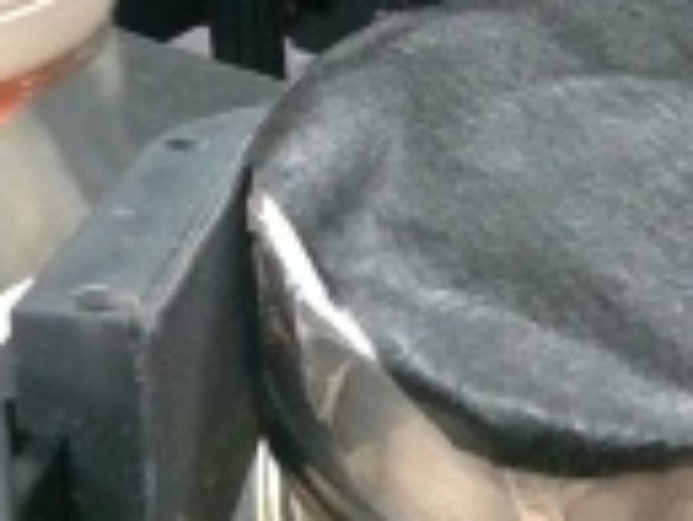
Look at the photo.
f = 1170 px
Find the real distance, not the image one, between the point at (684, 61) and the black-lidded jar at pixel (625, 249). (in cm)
Best guess: 2.2 centimeters.

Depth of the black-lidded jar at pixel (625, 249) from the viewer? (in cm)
Its depth is about 6.2 centimeters.

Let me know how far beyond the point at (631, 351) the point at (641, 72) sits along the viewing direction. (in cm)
The point at (641, 72) is 2.1 centimeters farther back.

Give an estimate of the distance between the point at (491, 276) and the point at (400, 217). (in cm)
0.7 centimeters or so.

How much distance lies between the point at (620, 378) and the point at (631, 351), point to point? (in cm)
It's about 0.2 centimeters.

